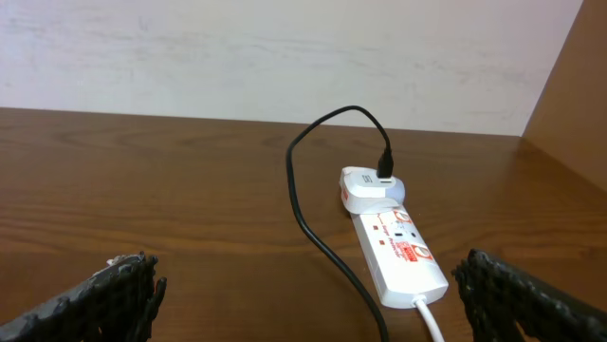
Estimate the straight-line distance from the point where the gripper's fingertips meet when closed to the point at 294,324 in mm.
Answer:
185

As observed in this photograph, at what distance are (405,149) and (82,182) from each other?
1.661ft

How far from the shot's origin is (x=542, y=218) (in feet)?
1.372

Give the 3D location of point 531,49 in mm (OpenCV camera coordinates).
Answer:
(445, -230, 587)

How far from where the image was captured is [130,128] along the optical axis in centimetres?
53.7

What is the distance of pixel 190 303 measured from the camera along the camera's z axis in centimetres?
26.3

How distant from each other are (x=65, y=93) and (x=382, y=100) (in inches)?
23.40

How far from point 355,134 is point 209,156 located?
0.280m

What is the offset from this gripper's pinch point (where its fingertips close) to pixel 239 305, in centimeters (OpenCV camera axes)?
(-5.3, 8.3, 17.1)

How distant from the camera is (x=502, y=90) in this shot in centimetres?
62.6

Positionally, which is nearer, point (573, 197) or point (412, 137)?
point (573, 197)

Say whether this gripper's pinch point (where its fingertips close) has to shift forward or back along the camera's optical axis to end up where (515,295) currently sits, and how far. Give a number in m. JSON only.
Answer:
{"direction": "back", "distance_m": 0.023}

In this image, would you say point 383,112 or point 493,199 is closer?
point 493,199

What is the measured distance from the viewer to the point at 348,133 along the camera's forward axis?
1.975 ft

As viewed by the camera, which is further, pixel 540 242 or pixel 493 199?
pixel 493 199

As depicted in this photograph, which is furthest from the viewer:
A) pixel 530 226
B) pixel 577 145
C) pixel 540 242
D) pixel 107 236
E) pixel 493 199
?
pixel 577 145

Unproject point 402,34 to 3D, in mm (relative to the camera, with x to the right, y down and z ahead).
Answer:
(184, -244, 554)

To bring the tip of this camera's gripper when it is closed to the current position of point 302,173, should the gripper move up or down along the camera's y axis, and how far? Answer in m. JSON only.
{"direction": "up", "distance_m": 0.029}

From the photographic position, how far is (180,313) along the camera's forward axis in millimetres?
255

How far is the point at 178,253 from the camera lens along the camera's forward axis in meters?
0.309

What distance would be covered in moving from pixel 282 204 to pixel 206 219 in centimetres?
9.4

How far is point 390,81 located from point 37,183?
0.580 m

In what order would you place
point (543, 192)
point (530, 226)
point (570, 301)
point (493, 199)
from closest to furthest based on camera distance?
point (570, 301) < point (530, 226) < point (493, 199) < point (543, 192)

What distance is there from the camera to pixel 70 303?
6.6 cm

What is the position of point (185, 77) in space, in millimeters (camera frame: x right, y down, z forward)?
(-210, -168, 560)

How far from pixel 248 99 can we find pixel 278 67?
0.084 metres

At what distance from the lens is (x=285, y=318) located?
25.9 cm
